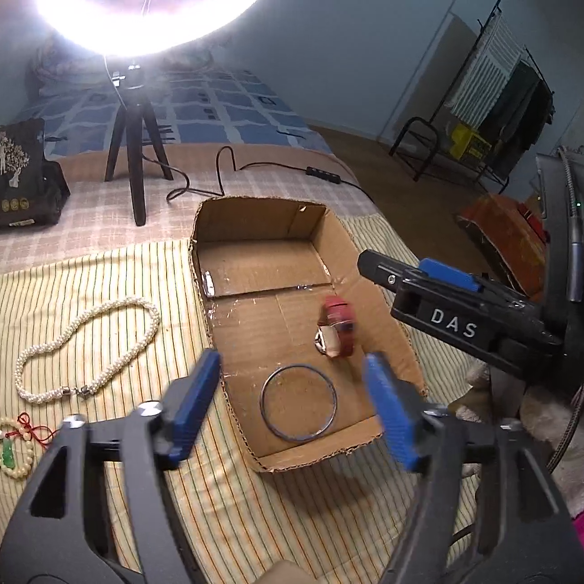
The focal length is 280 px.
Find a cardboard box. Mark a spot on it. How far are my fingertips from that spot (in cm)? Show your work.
Where the fingertips would meet: pixel (290, 355), depth ~ 13.1 cm
Cardboard box: pixel (268, 260), depth ~ 32.3 cm
Ahead = object depth - fingertip depth = 32.3 - 13.1 = 19.2 cm
Right of the fingertips ~ -2.6 cm
Down from the fingertips ~ -6.1 cm
Straight-line distance = sqrt(ahead**2 + right**2 + down**2) = sqrt(19.2**2 + (-2.6)**2 + (-6.1)**2) = 20.3 cm
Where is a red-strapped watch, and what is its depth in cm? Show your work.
Position in the image: (333, 339)
Edge pixels: (333, 357), (335, 295)
Span in pixels = sqrt((335 - 333)**2 + (357 - 295)**2) = 62 px
Physical span ~ 5.9 cm
Distance = focal length * physical span / span in pixels = 280 * 5.9 / 62 = 26.6 cm
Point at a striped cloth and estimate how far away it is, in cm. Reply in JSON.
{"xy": [333, 518], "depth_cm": 17.7}
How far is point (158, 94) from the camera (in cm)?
63.9
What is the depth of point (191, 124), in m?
0.545
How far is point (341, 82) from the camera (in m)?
1.406
